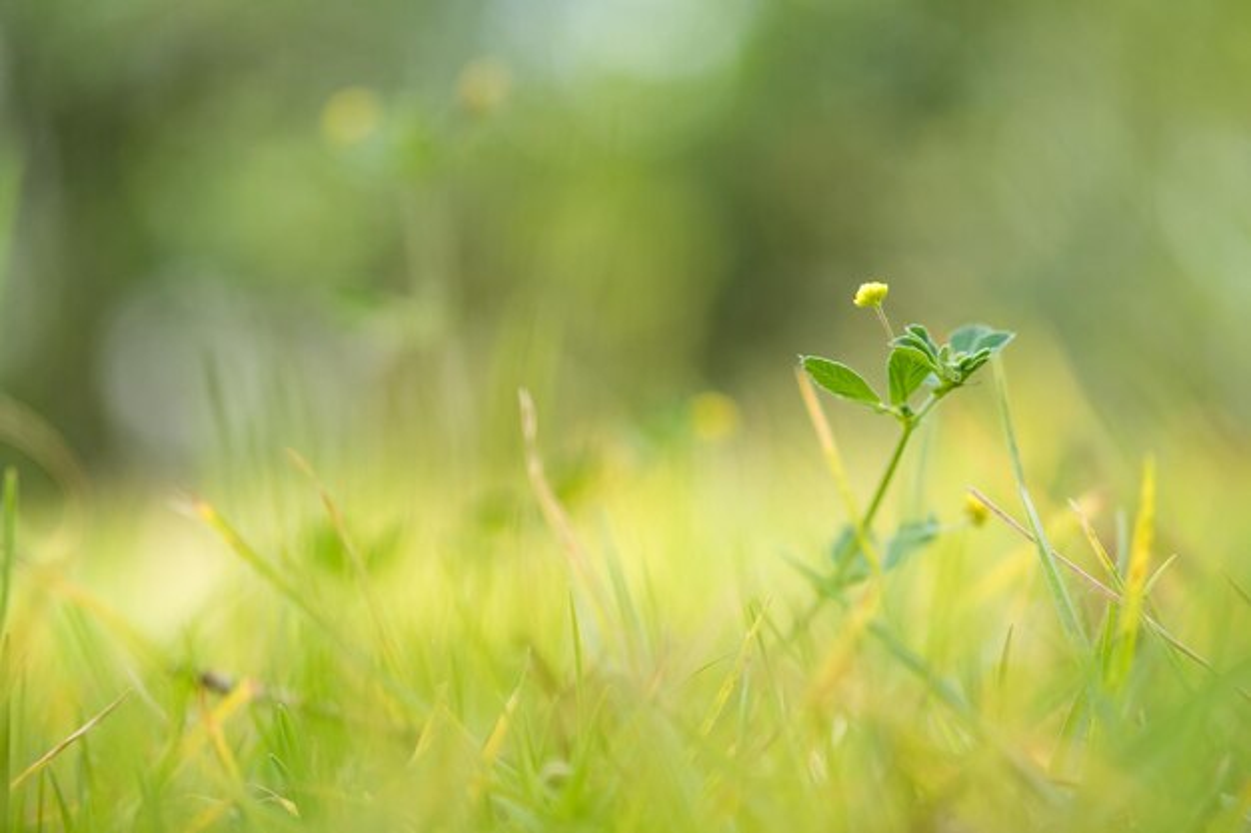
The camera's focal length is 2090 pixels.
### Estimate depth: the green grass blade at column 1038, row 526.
29.3 centimetres

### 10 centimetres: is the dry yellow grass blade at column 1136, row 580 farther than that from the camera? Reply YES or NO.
YES

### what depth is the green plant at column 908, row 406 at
30.2 centimetres

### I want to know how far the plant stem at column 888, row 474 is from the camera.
29.4 centimetres

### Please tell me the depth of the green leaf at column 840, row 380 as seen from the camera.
30.5 centimetres

